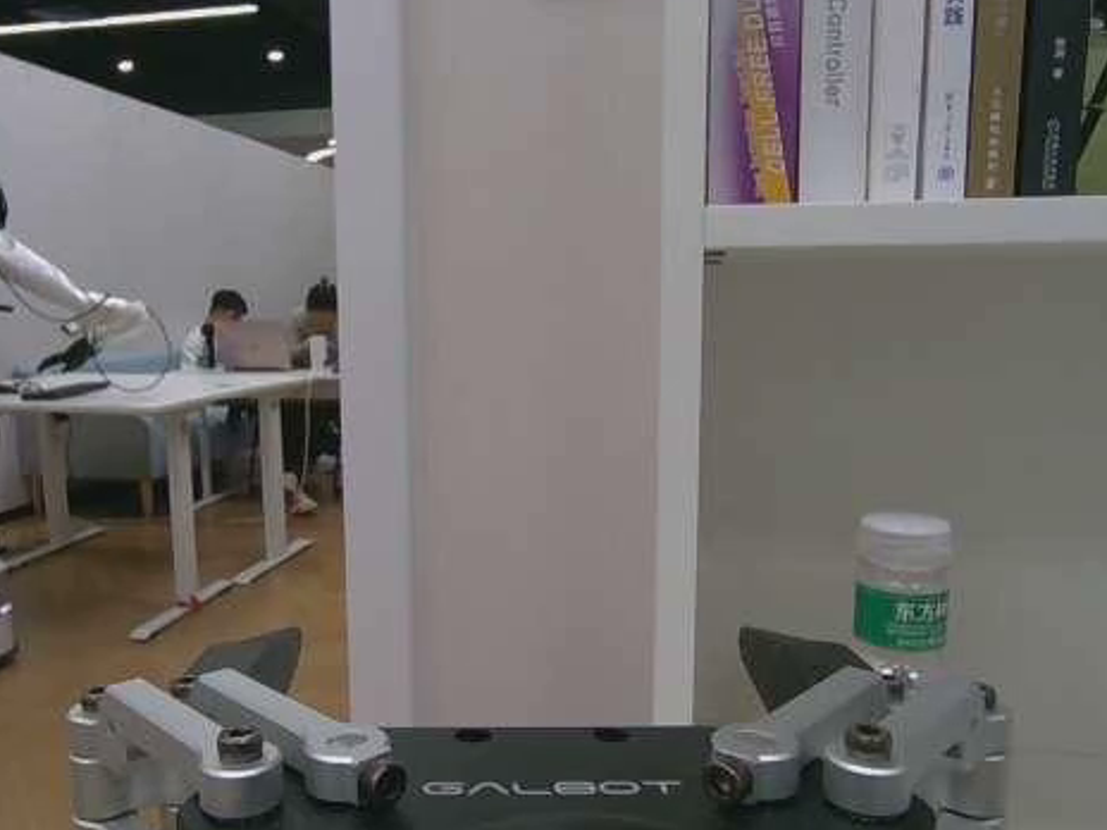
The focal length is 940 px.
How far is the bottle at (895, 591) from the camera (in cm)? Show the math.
Actual size ≈ 4.1 cm
Edges: (855, 590), (950, 593)
Size in the image = √((950 − 855)² + (593 − 590)²) = 95 px
Depth = focal length × actual size / size in the image = 940 × 4.1 / 95 = 40.6 cm
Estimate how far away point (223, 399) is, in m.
3.257
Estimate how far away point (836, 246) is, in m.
0.409
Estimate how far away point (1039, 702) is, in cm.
62.2
